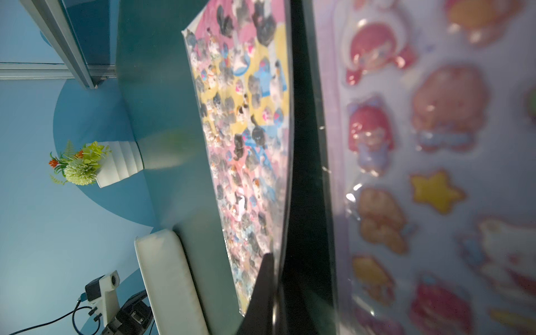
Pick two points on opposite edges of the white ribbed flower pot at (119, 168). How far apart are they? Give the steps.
Real size ≈ 11.2 cm
Opposite edges: (118, 141), (120, 180)
Apparent size = √((120 − 118)² + (180 − 141)²) = 39 px
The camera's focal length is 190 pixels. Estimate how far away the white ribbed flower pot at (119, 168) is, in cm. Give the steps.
Depth = focal length × real size ÷ apparent size = 190 × 11.2 ÷ 39 = 54.6 cm
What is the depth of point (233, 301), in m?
0.186
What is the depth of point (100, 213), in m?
0.662
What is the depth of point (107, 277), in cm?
40.1
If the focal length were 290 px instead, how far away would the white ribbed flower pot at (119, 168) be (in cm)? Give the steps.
Depth = focal length × real size ÷ apparent size = 290 × 11.2 ÷ 39 = 83.3 cm
